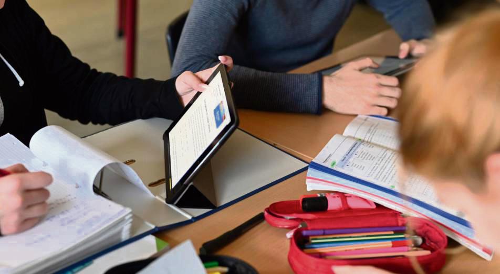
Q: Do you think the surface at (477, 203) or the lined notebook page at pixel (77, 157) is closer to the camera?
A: The surface at (477, 203)
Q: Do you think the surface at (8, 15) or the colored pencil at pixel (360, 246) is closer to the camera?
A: The colored pencil at pixel (360, 246)
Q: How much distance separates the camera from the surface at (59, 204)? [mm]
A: Approx. 1135 mm
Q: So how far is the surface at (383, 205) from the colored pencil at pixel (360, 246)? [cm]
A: Approx. 12.0 cm
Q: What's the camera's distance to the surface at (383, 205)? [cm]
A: Approx. 119.4 cm
